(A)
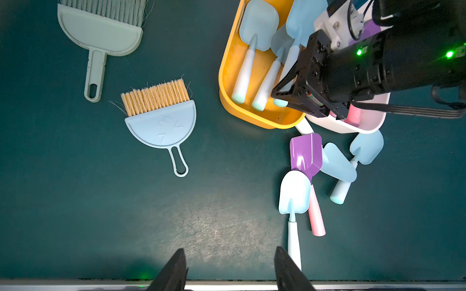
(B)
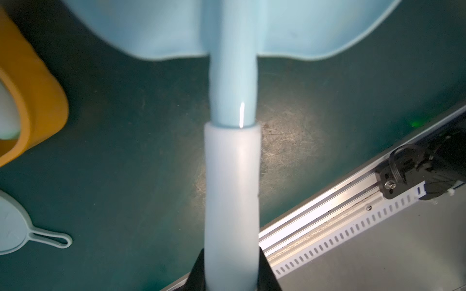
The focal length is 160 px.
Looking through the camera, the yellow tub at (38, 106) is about 15 cm away.
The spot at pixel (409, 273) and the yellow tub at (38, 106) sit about 73 cm from each other.
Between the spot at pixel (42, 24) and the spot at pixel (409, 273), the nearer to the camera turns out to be the spot at pixel (42, 24).
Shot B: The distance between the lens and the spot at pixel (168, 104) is 21 cm.
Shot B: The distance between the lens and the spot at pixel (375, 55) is 21 cm.
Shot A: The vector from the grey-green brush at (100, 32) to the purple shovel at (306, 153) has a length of 42 cm.
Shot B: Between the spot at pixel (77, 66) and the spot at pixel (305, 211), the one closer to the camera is the spot at pixel (77, 66).
